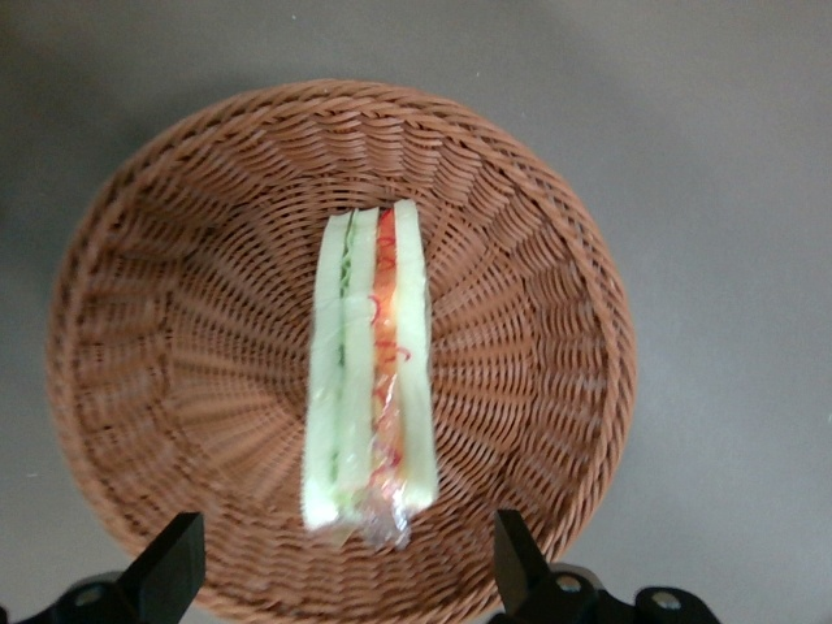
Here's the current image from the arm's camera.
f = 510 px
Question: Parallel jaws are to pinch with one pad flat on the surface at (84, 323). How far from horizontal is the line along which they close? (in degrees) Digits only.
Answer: 22

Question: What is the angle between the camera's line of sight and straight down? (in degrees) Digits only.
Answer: 9

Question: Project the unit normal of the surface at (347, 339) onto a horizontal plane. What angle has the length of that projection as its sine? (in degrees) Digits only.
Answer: 40

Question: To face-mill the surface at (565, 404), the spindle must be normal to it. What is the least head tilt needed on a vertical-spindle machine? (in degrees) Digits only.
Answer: 62

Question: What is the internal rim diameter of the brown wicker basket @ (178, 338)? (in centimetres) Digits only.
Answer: 26.7

